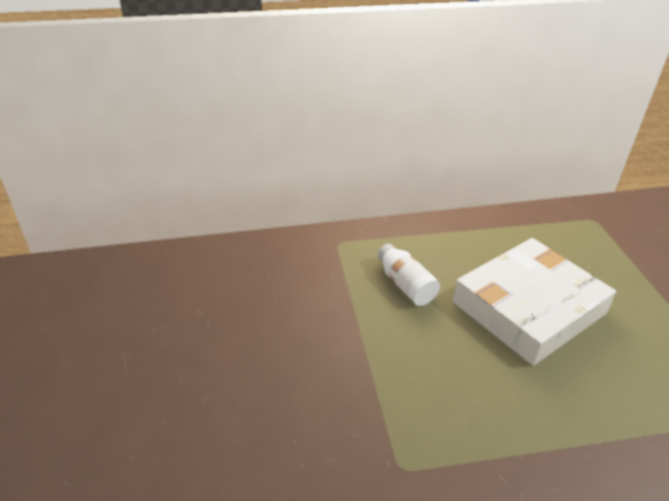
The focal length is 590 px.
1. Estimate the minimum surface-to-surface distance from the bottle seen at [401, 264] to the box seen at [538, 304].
0.9 inches
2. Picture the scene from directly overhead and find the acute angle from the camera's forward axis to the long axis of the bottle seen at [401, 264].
32 deg
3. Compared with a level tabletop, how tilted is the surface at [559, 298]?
0 deg
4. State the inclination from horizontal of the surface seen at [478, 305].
89 deg
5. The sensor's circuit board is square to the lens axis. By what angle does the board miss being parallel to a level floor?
50 deg
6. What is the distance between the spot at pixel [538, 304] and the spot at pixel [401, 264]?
8.0 inches
